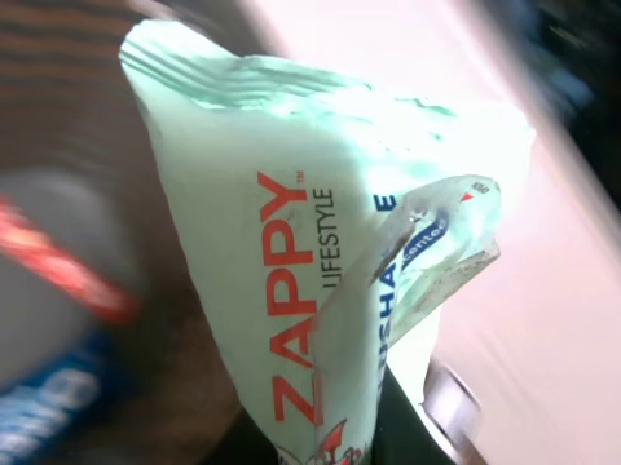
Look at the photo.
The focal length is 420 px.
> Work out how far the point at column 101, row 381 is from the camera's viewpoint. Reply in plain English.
The point at column 101, row 381 lies at roughly 343mm from the camera.
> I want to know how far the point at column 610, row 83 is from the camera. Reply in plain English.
In this image, the depth of the point at column 610, row 83 is roughly 482mm.
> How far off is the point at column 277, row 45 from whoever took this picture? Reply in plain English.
Seen from the camera, the point at column 277, row 45 lies at a depth of 594mm.
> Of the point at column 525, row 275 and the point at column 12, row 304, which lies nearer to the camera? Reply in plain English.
The nearer to the camera, of the point at column 525, row 275 and the point at column 12, row 304, is the point at column 12, row 304.
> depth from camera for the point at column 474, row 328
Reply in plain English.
The camera depth at the point at column 474, row 328 is 654mm.
